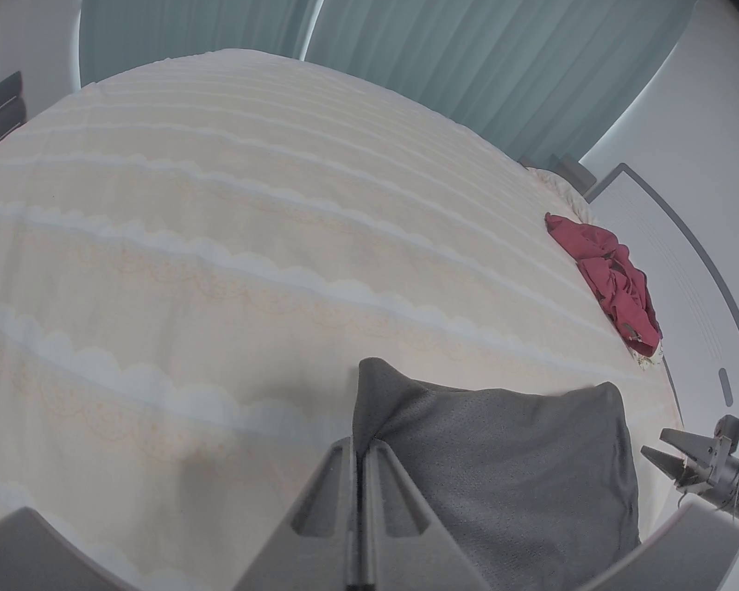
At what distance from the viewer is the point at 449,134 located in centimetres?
61.3

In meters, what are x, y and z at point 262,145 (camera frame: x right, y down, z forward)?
(-0.100, -0.147, 0.199)

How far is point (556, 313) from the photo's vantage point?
246mm

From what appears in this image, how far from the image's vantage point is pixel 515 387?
0.488 ft

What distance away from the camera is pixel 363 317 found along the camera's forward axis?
0.432ft

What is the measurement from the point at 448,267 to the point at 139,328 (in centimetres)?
20.6

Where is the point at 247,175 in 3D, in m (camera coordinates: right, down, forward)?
(-0.093, -0.095, 0.164)

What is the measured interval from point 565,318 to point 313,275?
304 millimetres

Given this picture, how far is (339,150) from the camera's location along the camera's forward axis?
9.69 inches

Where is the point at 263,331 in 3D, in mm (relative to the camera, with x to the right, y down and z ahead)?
(-49, 16, 105)

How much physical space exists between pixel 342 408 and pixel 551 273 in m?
0.364

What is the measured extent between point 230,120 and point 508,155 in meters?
1.704

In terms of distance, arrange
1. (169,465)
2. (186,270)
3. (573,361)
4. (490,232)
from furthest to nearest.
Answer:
(490,232)
(573,361)
(186,270)
(169,465)

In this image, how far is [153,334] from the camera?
0.081m

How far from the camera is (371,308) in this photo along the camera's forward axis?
13.8 centimetres

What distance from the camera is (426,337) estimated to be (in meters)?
0.142

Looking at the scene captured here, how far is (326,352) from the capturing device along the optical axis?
111 mm

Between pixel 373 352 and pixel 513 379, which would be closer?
pixel 373 352

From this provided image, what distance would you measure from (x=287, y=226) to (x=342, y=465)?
0.450ft

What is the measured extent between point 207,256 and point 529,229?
0.471 metres

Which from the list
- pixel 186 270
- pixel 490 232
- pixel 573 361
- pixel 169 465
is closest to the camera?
pixel 169 465

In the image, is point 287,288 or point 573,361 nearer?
point 287,288
